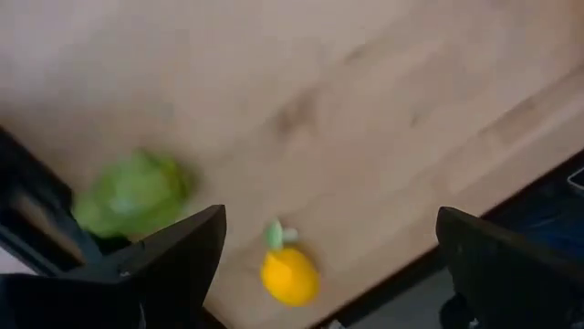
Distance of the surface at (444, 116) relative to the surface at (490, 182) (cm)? 9.8cm.
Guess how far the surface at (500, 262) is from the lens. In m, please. 0.067m.
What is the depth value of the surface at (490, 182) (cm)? 32.1cm.
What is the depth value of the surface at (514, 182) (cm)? 32.3cm.
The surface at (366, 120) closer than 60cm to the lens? Yes.
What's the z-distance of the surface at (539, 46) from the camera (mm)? 277mm.
